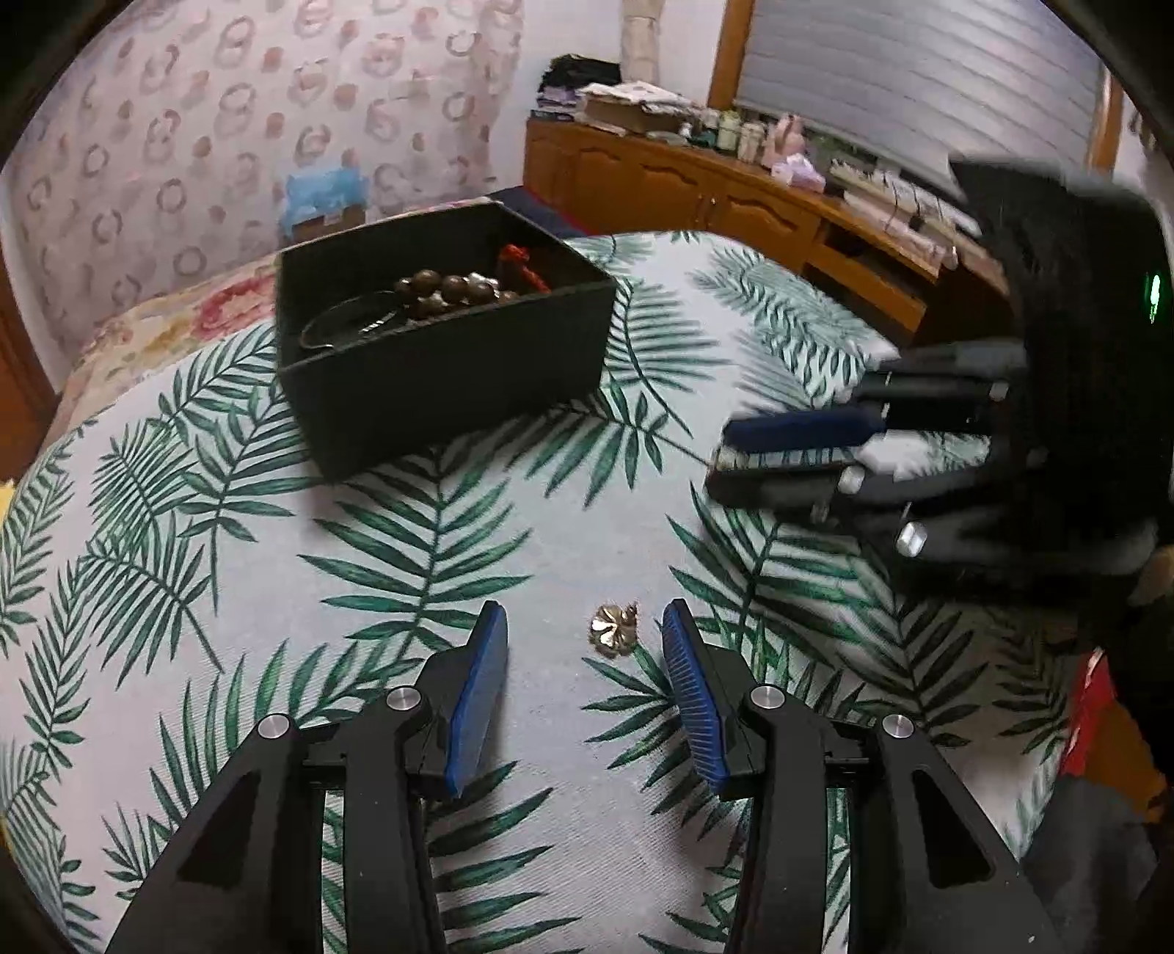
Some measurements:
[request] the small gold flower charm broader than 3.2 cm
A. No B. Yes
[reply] A
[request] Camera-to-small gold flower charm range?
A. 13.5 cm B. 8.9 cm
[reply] A
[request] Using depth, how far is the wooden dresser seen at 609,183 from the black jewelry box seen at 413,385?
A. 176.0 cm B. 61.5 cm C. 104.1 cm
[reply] A
